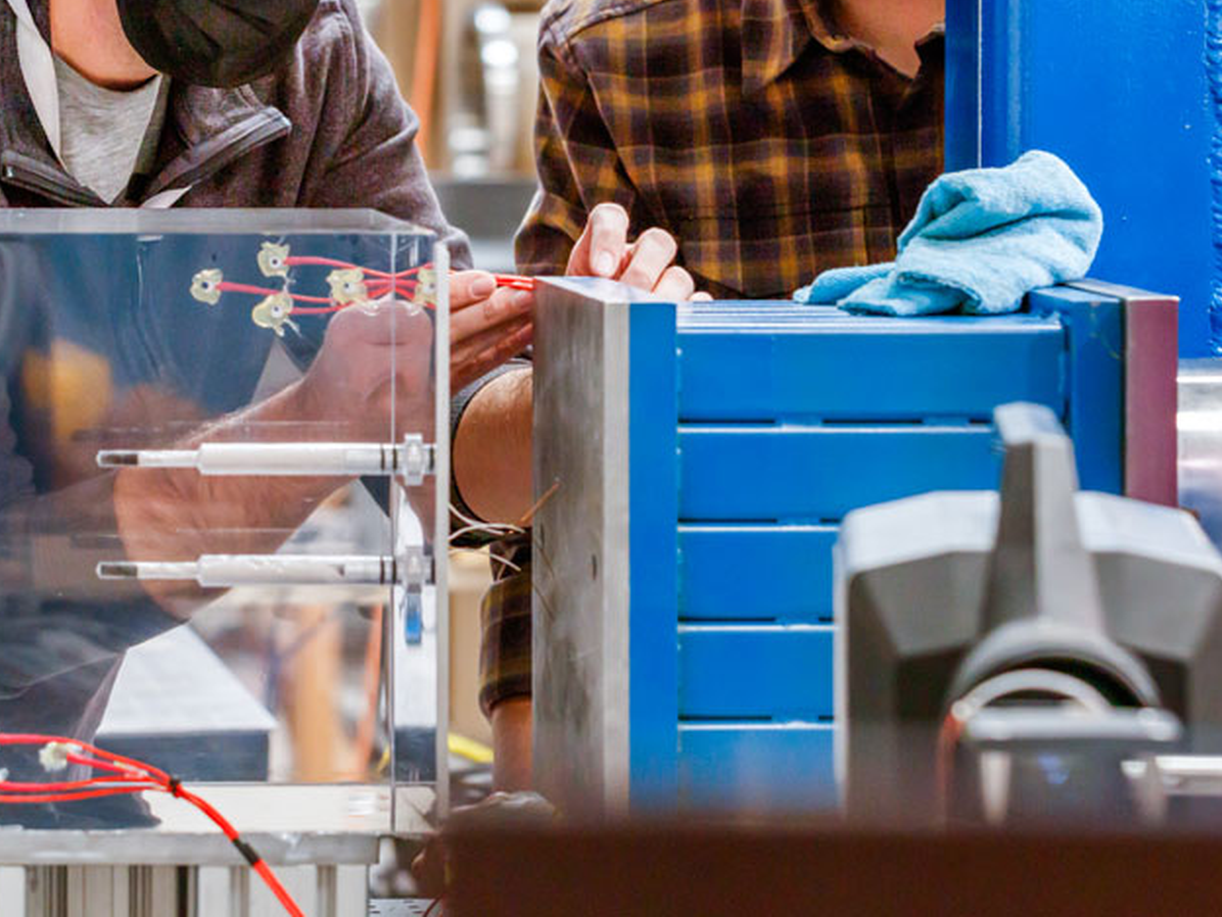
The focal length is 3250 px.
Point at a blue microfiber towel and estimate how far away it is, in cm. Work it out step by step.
Location: (978, 243)
Edge pixels: (794, 298), (1091, 200)
Span in the image = sqrt((1091 - 794)**2 + (298 - 200)**2) = 313 px
Physical span ~ 14.9 cm
Distance = focal length * physical span / span in the image = 3250 * 14.9 / 313 = 154.7 cm
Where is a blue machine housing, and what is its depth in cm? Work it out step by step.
Location: (782, 504)
Edge pixels: (541, 757), (1093, 292)
Span in the image = sqrt((1093 - 541)**2 + (757 - 292)**2) = 722 px
Physical span ~ 32.9 cm
Distance = focal length * physical span / span in the image = 3250 * 32.9 / 722 = 148.1 cm
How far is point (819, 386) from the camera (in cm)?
148.5
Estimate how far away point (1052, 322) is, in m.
1.50
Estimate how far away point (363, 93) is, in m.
2.00
